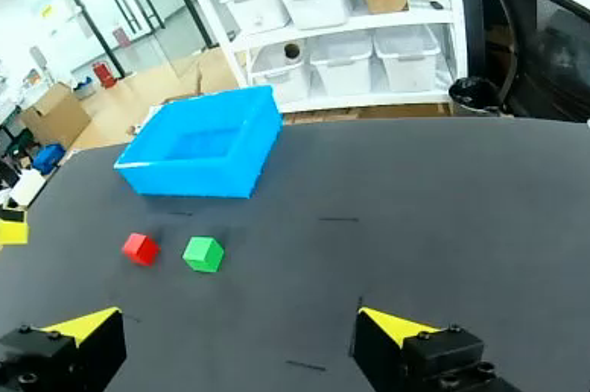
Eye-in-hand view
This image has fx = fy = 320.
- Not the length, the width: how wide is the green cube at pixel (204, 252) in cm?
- 4.1 cm
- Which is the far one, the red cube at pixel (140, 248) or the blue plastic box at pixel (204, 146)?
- the blue plastic box
